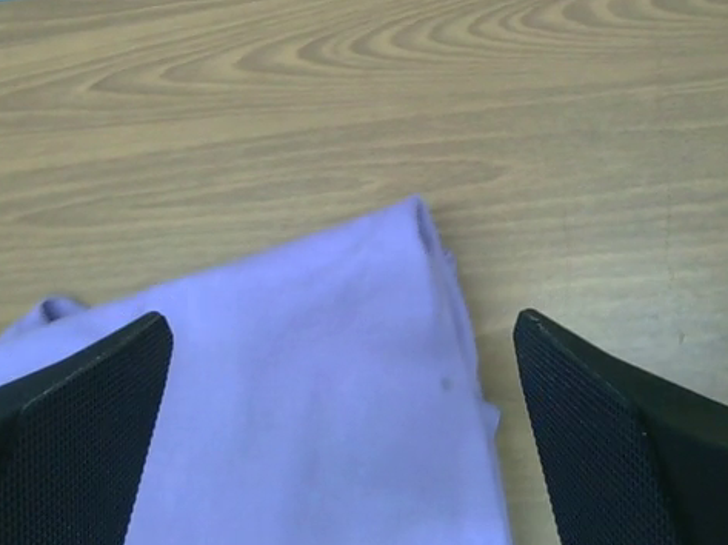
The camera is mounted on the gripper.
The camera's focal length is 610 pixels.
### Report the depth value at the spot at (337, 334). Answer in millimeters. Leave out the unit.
286

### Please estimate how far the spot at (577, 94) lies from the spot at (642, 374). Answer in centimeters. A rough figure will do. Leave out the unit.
22

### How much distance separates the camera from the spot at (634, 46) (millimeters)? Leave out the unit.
287

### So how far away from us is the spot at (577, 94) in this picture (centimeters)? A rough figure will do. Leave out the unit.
29

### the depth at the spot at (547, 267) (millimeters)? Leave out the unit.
286

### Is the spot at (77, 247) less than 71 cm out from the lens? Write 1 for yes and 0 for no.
1

